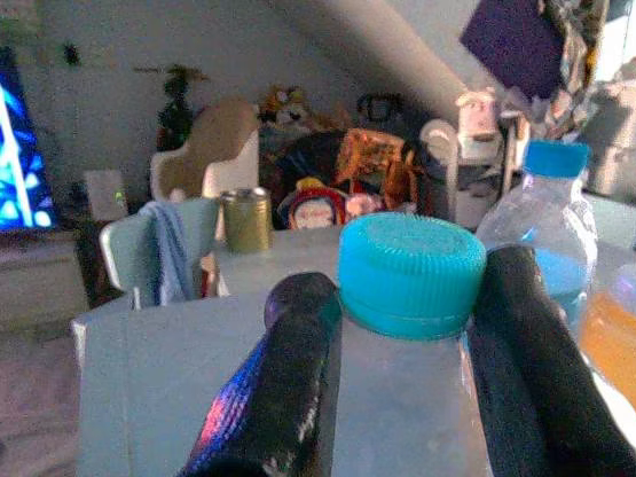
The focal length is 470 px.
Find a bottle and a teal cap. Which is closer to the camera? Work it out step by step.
Bottle: at (546, 214), depth: about 22.9 cm
Teal cap: at (410, 270), depth: about 8.9 cm
Comparison: 8.9 < 22.9
Closer: teal cap
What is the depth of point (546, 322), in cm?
7.4
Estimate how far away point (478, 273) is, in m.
0.09
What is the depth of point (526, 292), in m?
0.08
